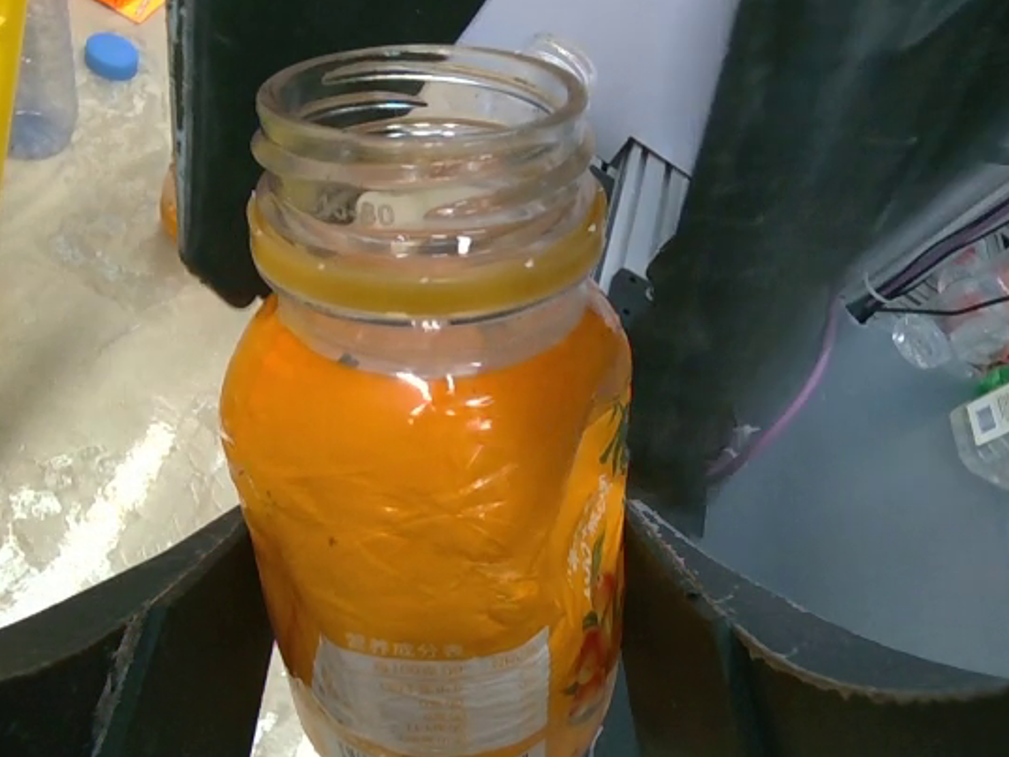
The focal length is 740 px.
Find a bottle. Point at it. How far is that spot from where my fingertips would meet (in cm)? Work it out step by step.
Where the fingertips would meet: pixel (448, 512), depth ≈ 14.8 cm
Bottle: pixel (425, 389), depth ≈ 7.9 cm
Ahead = object depth − fingertip depth = 7.9 − 14.8 = -6.9 cm
Right of the fingertips ≈ 0.1 cm
Down from the fingertips ≈ -2.5 cm
Straight-line distance = √(ahead² + right² + down²) = √((-6.9)² + 0.1² + (-2.5)²) = 7.3 cm
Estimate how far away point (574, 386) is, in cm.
8.7
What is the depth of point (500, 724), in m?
0.100
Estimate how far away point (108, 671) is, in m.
0.074
